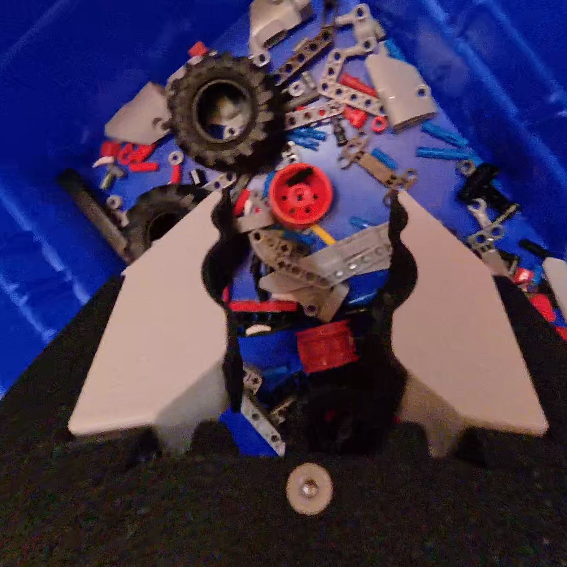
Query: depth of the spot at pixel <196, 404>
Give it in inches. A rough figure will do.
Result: About 3 in.
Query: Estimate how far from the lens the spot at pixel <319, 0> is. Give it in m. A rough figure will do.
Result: Maybe 0.18 m.
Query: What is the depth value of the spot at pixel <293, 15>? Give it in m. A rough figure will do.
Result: About 0.17 m.
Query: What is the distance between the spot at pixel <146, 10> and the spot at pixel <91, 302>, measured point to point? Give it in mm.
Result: Around 135 mm.
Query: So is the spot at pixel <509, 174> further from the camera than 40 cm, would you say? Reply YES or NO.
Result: NO.
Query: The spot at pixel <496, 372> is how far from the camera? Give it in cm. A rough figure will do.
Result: Its depth is about 7 cm.
